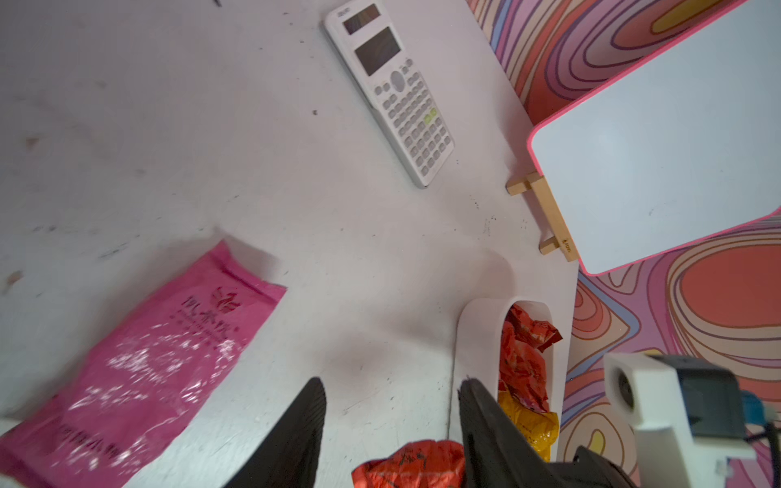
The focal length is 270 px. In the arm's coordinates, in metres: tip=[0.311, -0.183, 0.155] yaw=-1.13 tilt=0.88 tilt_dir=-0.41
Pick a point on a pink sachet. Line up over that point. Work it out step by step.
Pink sachet: at (150, 375)
Where the gripper would land: (262, 324)
Error right in the picture ≈ -0.061 m
Error up in the picture ≈ -0.010 m
Picture right, in the arm's axes = (cos(yaw), sin(yaw)) = (cos(-1.13), sin(-1.13)) = (0.427, -0.904)
Picture up, in the arm's axes = (-sin(yaw), cos(yaw)) = (0.904, 0.427)
Move = error right × picture right + error up × picture up = -0.061 × (0.427, -0.904) + (-0.010) × (0.904, 0.427) = (-0.035, 0.051) m
Target = tip + move = (0.311, -0.183) + (-0.035, 0.051) = (0.276, -0.132) m
Distance to move = √((-0.035)² + 0.051²) = 0.062 m
Lined up before moving (within 0.02 m)? 0.062 ≥ 0.02, so no
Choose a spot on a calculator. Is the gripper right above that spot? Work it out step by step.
Calculator: at (383, 66)
Where the gripper would land: (262, 324)
Error right in the picture ≈ 0.098 m
Error up in the picture ≈ 0.218 m
Picture right, in the arm's axes = (cos(yaw), sin(yaw)) = (cos(-1.13), sin(-1.13)) = (0.427, -0.904)
Picture up, in the arm's axes = (-sin(yaw), cos(yaw)) = (0.904, 0.427)
Move = error right × picture right + error up × picture up = 0.098 × (0.427, -0.904) + 0.218 × (0.904, 0.427) = (0.239, 0.004) m
Target = tip + move = (0.311, -0.183) + (0.239, 0.004) = (0.550, -0.179) m
Distance to move = √(0.239² + 0.004²) = 0.239 m
Lined up (within 0.02 m)? 0.239 ≥ 0.02, so no
